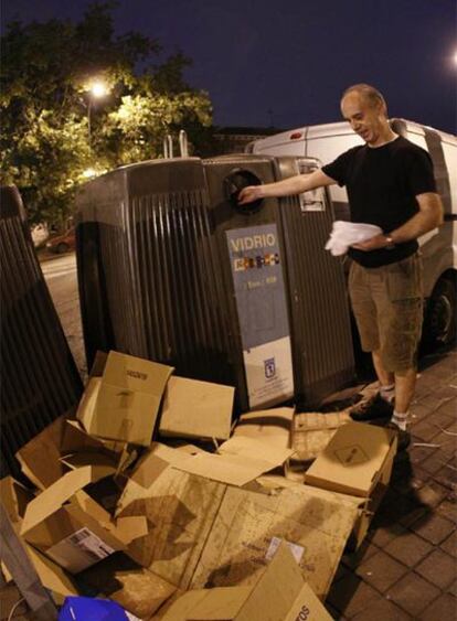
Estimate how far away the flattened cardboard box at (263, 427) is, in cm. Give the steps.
Edge pixels: (234, 427), (293, 427)
Actual span ≈ 34.1 cm
Span in the image = 293 − 234 = 59 px
Focal length ≈ 520 px
Distance from the camera = focal length × actual span ÷ span in the image = 520 × 34.1 ÷ 59 = 300.5 cm
